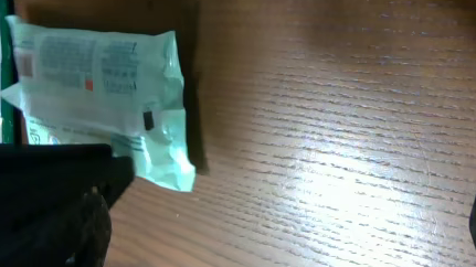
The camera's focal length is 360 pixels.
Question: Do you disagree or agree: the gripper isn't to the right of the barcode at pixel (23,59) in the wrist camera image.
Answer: disagree

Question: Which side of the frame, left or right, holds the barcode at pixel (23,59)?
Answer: left

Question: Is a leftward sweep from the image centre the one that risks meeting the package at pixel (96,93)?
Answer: yes

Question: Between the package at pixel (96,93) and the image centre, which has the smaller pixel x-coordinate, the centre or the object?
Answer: the object

